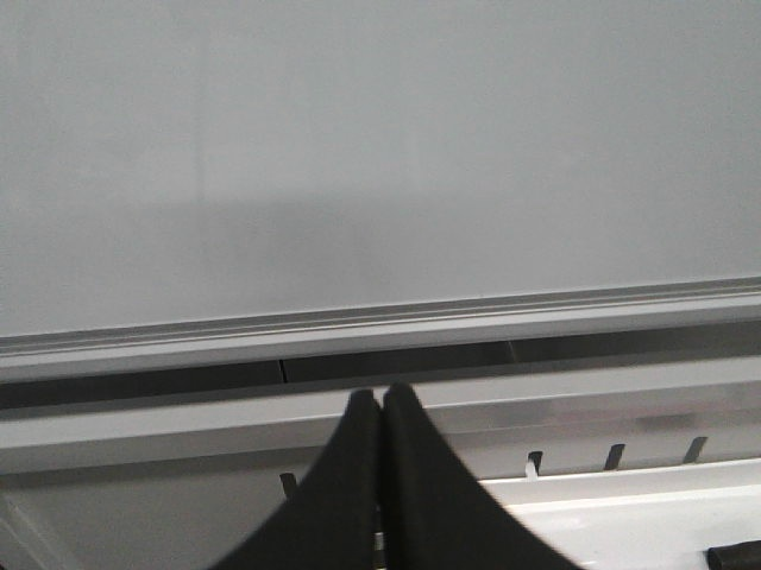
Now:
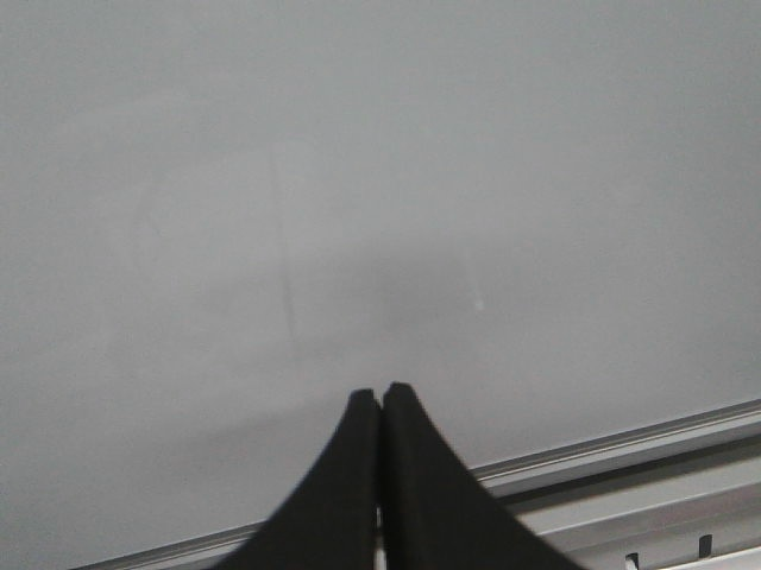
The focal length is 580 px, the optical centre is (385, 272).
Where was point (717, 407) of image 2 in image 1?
[679, 292]
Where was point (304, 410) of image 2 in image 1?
[192, 184]
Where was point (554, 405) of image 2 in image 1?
[502, 250]
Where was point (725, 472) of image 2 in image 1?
[663, 371]
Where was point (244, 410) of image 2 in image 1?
[109, 164]
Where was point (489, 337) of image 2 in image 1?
[447, 137]
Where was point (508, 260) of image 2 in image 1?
[496, 29]
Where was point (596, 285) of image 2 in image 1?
[593, 94]
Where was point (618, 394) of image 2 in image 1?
[577, 252]
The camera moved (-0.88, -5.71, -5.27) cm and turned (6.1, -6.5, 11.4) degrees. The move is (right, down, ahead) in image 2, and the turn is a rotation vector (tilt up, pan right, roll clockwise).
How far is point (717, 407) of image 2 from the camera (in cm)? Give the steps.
Match in image 1: (679, 292)
Lens distortion: small
With the camera's turn undone = (679, 292) rotated by (-6.1, 6.5, -11.4) degrees = (773, 287)
Parallax in y = 287 − 407 = -120 px
Pixels from centre = 287 − 272 = 15 px
Depth = (focal length × move down − pixels from centre × move ahead) ÷ parallax = (580 × (-5.71) − 15 × (-5.27)) ÷ (-120) = (-3311.8 − (-79.05)) ÷ (-120) = -3232.75 ÷ (-120) = 26.9 cm
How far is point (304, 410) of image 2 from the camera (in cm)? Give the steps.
Match in image 1: (192, 184)
Lens distortion: small
With the camera's turn undone = (192, 184) rotated by (-6.1, 6.5, -11.4) degrees = (257, 280)
Parallax in y = 280 − 410 = -130 px
Pixels from centre = 280 − 272 = 8 px
Depth = (focal length × move down − pixels from centre × move ahead) ÷ parallax = (580 × (-5.71) − 8 × (-5.27)) ÷ (-130) = (-3311.8 − (-42.16)) ÷ (-130) = -3269.64 ÷ (-130) = 25.2 cm
